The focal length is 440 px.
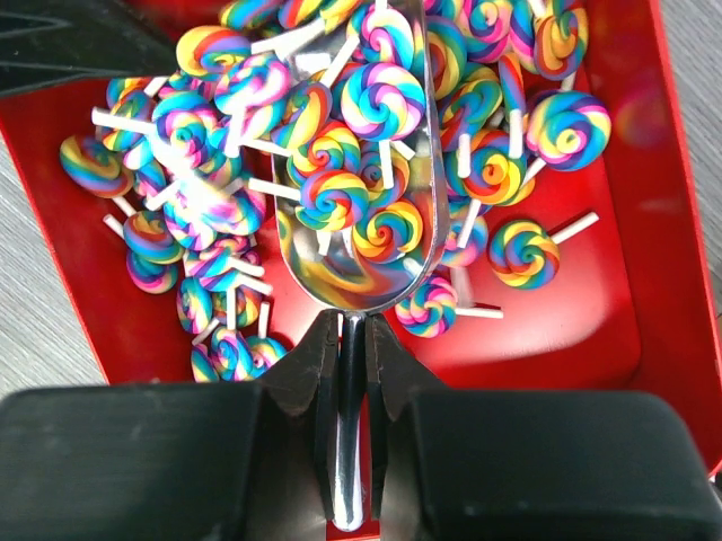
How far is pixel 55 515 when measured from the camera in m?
0.029

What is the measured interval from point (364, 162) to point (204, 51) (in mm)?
63

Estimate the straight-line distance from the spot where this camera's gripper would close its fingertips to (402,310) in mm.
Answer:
42

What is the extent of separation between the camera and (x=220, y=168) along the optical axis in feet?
0.524

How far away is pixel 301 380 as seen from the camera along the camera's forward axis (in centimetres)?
8.5

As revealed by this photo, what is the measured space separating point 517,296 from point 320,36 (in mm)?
132

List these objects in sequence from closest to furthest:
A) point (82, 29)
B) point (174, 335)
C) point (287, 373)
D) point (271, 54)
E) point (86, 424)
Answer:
point (86, 424)
point (287, 373)
point (82, 29)
point (271, 54)
point (174, 335)

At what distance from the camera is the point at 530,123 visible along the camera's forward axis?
0.536ft

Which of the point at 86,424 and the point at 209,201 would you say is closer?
the point at 86,424

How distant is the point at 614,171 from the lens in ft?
0.560

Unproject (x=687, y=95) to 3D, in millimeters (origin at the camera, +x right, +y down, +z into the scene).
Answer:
(127, -68, 171)

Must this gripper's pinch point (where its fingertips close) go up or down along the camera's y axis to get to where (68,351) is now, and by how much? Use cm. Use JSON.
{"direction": "down", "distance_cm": 2.5}

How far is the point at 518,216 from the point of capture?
18.5 centimetres

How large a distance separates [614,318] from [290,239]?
0.145m

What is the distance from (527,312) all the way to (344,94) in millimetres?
124

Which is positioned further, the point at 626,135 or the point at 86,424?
the point at 626,135

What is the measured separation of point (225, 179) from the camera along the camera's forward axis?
16.1 centimetres

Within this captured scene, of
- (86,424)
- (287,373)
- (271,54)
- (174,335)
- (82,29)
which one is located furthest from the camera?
(174,335)

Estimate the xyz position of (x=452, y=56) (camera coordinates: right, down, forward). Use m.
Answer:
(0.031, -0.074, 0.152)

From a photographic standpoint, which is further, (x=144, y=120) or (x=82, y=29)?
(x=144, y=120)

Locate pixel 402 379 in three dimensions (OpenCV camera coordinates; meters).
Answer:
(0.008, 0.021, 0.087)

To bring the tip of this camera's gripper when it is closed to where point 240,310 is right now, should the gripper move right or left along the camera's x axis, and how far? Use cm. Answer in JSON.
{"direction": "left", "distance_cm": 5.0}

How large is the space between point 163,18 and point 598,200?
6.85 inches

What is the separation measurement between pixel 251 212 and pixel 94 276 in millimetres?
62

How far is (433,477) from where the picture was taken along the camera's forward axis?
0.107ft

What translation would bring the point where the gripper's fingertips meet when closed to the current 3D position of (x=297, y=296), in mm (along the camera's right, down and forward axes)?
(-26, -6, 46)

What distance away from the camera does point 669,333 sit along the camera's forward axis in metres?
0.165
